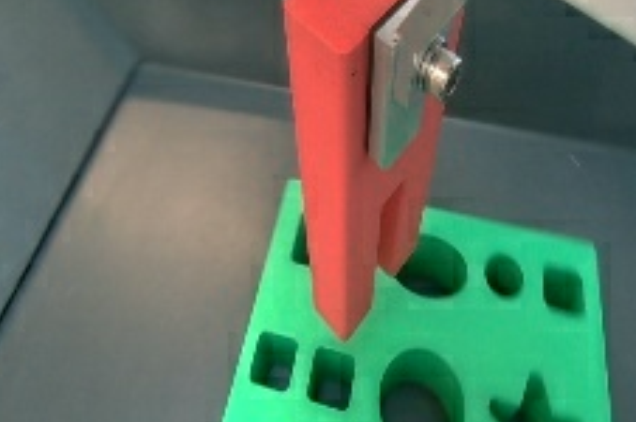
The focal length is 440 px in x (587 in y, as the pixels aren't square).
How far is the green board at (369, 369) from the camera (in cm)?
28.0
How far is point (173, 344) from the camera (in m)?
0.348
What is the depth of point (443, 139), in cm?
42.9
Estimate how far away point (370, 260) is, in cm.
19.3
